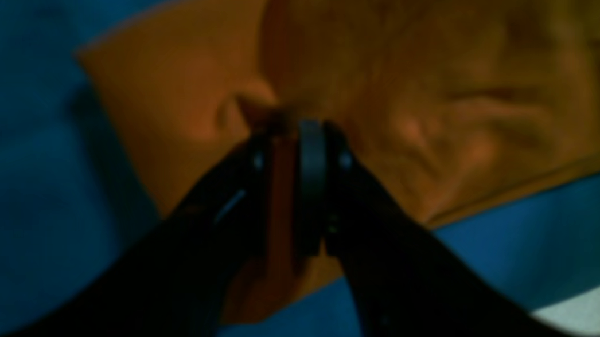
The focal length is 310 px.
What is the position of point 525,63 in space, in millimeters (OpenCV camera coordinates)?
(92, -43, 128)

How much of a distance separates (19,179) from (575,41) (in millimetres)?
250

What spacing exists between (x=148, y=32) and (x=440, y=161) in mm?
129

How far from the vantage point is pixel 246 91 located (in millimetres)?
130

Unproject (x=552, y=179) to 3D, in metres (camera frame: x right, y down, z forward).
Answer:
(0.110, 0.005, 0.136)

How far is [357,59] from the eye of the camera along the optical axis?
0.130m

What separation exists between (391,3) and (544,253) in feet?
0.432

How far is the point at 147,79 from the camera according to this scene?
12.1 centimetres

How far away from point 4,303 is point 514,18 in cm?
27.2

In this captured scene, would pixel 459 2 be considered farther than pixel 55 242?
No

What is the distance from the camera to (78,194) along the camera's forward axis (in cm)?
14.4

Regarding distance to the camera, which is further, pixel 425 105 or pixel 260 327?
pixel 260 327

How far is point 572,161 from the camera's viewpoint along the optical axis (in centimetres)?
13.4

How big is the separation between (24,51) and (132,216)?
8.5 centimetres

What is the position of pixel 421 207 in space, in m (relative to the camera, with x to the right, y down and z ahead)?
(0.053, 0.017, 0.136)

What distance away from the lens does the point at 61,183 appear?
0.468ft

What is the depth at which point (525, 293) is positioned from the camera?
14.7 cm

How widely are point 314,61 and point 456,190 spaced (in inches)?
3.24

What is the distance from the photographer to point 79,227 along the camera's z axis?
147 mm

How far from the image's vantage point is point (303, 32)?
127 mm
